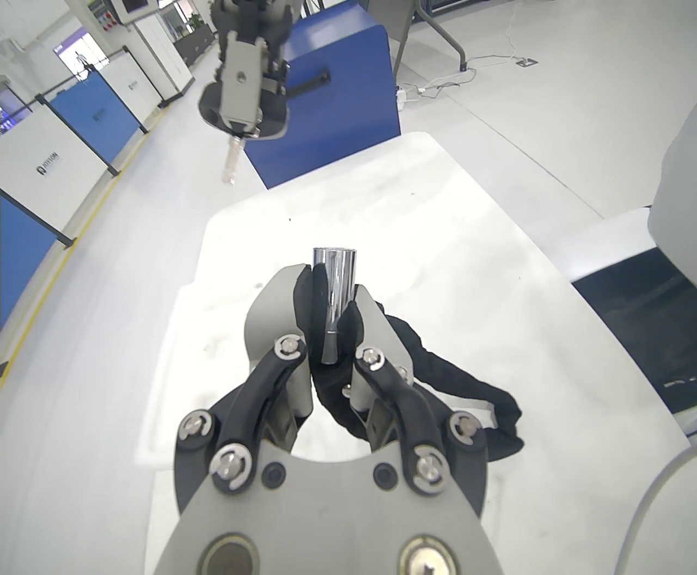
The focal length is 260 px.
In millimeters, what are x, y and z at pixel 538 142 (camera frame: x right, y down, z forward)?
(1095, -799, 1316)

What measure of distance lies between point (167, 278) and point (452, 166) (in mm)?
1803

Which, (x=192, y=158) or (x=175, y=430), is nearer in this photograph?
(x=175, y=430)

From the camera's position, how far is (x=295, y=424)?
0.299 feet

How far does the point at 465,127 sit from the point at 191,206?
2141mm

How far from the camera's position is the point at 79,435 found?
4.030ft

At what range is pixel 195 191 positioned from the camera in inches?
90.68

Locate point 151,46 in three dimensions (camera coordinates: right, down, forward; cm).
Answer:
(-312.5, -423.0, 405.1)

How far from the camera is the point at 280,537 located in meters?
0.049

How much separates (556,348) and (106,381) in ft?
6.258

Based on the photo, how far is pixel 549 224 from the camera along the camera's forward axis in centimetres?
104.8

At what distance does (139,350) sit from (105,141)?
12.850 ft

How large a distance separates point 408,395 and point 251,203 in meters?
0.689

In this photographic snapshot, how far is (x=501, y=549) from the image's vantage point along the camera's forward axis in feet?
0.665

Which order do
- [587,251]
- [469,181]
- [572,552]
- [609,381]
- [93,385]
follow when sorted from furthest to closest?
[93,385] → [587,251] → [469,181] → [609,381] → [572,552]

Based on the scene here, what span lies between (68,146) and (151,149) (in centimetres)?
97.2

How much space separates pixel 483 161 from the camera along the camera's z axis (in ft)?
4.514

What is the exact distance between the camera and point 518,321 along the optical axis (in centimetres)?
30.6

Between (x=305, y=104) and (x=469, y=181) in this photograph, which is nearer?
(x=469, y=181)

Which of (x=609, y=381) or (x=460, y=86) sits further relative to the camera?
(x=460, y=86)

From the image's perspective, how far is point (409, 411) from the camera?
0.071 meters

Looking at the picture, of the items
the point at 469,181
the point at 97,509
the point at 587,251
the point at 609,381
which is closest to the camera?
the point at 609,381

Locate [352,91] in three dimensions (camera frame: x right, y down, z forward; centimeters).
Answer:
(4.3, -46.0, 58.0)
